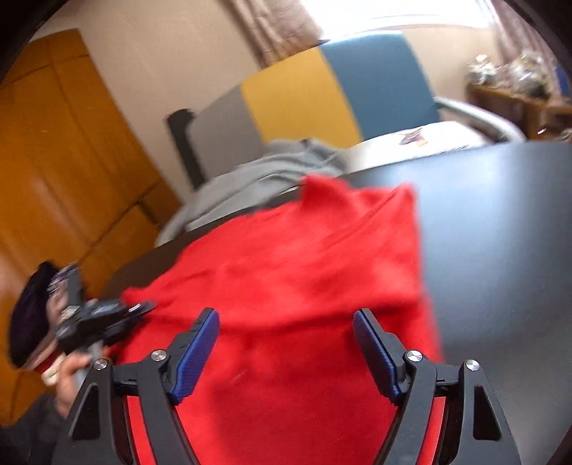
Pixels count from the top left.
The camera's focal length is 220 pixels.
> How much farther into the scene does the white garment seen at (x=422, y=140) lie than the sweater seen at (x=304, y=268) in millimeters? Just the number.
273
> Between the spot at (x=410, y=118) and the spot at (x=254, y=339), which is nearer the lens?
spot at (x=254, y=339)
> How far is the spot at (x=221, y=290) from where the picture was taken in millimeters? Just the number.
259
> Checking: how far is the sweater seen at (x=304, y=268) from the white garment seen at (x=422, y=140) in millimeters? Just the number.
580
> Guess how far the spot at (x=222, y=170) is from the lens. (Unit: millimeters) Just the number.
996
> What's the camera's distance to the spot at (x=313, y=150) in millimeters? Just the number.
732
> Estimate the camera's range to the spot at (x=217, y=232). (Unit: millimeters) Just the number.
411
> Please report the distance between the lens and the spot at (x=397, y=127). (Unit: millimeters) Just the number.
679
